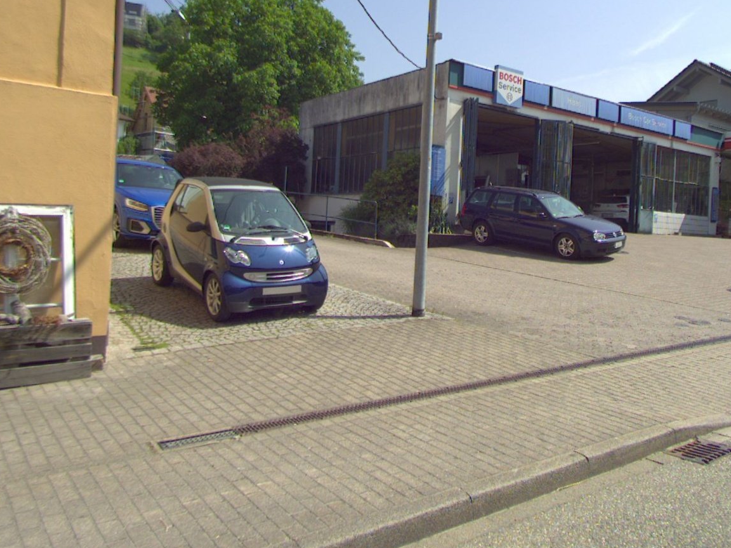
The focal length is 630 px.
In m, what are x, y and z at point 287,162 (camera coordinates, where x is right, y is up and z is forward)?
(-3.16, 4.33, 25.36)

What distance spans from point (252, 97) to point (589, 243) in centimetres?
4149

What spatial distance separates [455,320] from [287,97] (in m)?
47.6

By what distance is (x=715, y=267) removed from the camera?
14.2m

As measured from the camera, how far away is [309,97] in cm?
2650

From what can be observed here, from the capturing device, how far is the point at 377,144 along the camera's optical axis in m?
22.5

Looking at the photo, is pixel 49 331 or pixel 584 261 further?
pixel 584 261

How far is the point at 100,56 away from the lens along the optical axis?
565 cm

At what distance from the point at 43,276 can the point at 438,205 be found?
1485 cm

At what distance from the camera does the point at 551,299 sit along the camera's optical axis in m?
9.83

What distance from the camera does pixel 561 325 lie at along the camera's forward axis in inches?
315

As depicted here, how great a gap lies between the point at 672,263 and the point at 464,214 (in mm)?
5256

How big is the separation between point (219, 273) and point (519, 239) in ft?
32.8

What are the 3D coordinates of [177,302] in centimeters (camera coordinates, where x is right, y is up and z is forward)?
(-233, -34, 799)

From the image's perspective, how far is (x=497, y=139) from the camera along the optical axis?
3217 centimetres

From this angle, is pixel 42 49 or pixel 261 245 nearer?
pixel 42 49

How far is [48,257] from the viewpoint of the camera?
5439 millimetres

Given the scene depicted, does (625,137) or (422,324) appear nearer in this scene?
(422,324)

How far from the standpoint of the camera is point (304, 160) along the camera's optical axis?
26928 millimetres

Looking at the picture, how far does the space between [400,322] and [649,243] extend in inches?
553

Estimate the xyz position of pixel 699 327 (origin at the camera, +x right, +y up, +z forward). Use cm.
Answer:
(443, -68, 824)

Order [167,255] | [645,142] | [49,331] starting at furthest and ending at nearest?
1. [645,142]
2. [167,255]
3. [49,331]

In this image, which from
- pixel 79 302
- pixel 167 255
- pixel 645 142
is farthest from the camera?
pixel 645 142
